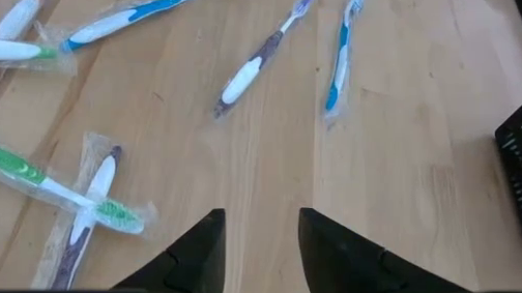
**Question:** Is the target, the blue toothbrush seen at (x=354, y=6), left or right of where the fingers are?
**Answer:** Right, I think.

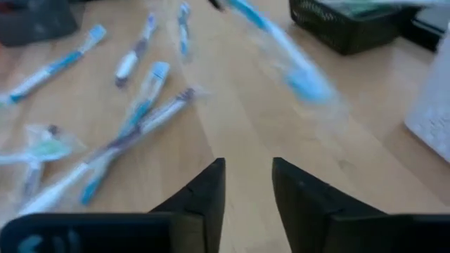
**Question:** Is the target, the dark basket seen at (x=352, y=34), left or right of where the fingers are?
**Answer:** Right, I think.

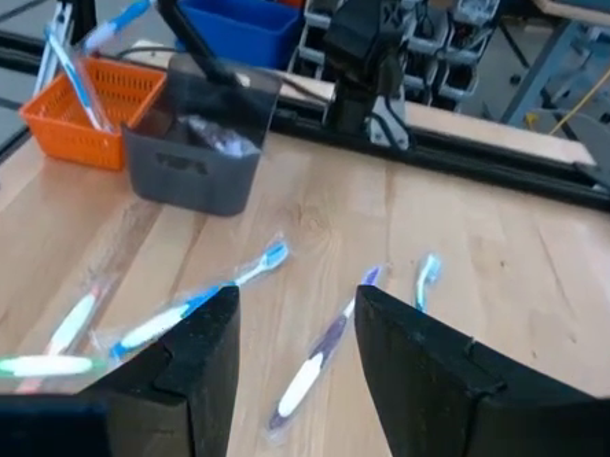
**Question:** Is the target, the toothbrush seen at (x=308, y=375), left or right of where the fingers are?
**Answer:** Right, I think.

